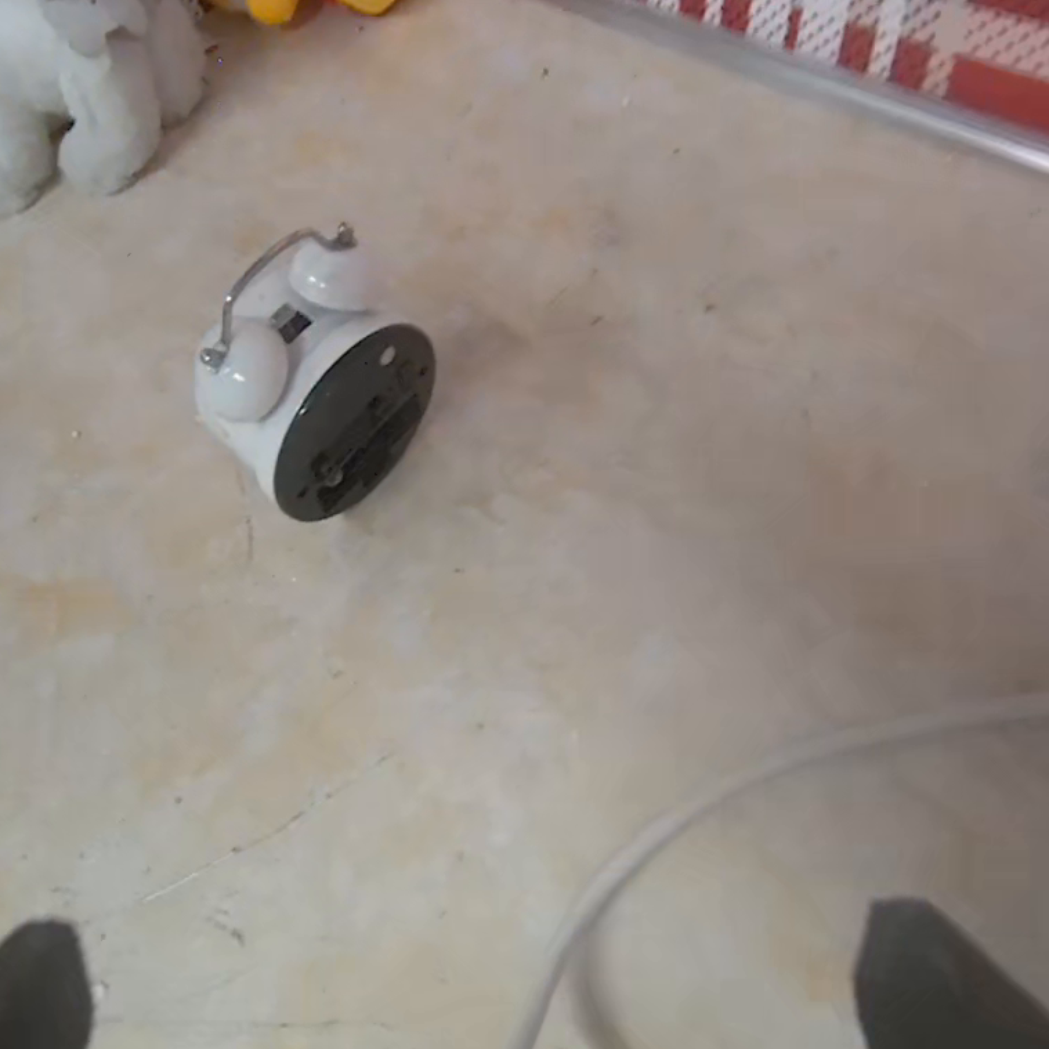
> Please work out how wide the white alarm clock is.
About 9.2 centimetres.
